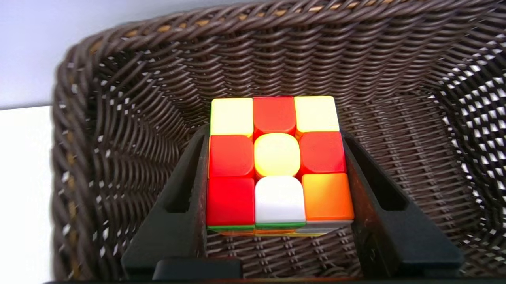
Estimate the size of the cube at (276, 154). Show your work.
Real size ≈ 2.0 cm
Endpoints: (254, 155), (300, 154)
Size in the image = sqrt((300 - 254)^2 + (155 - 154)^2) = 46 px
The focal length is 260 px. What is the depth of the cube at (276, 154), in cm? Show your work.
Distance from the camera = focal length * real size / size in the image = 260 * 2.0 / 46 = 11.3 cm
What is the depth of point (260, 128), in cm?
11.8
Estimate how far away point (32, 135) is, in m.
0.223
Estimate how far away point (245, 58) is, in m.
0.156
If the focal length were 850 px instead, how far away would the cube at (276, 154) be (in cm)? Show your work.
Distance from the camera = focal length * real size / size in the image = 850 * 2.0 / 46 = 37.0 cm
